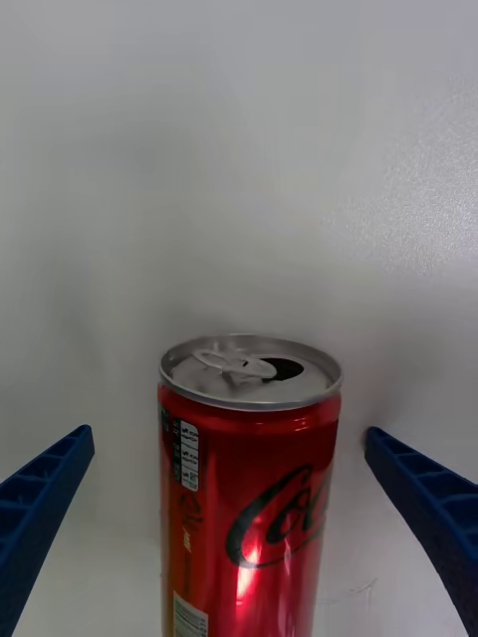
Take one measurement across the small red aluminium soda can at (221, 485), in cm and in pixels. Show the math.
Real size ~ 4.8 cm
Edge pixels: (160, 485), (330, 485)
Apparent size = 330 - 160 = 170 px
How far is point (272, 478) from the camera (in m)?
0.094
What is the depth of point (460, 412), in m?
0.131
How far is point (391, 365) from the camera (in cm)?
13.2
